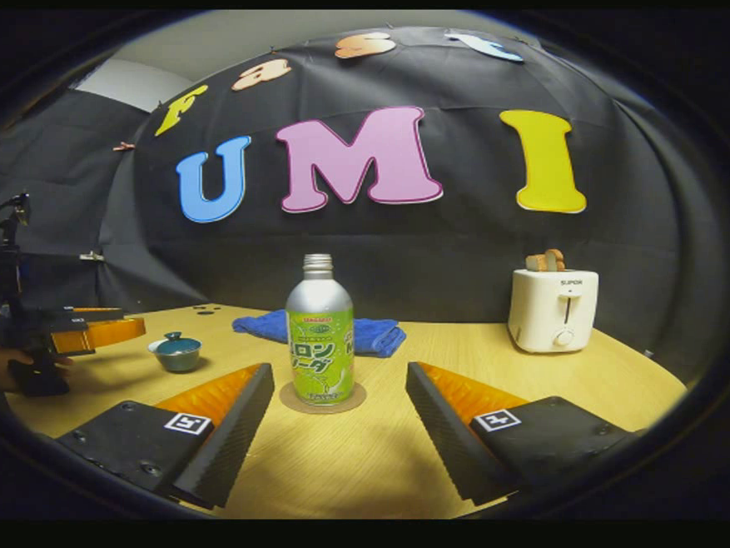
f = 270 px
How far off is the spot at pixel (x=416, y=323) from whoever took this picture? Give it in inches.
About 24.4 in
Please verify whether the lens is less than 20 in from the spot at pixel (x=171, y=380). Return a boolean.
True
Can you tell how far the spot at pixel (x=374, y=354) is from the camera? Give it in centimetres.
About 42.5 cm
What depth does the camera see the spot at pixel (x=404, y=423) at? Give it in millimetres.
About 233 mm
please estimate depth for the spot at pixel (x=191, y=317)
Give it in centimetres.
About 63.1 cm
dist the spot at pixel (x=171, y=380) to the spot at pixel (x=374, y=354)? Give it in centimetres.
About 33.1 cm
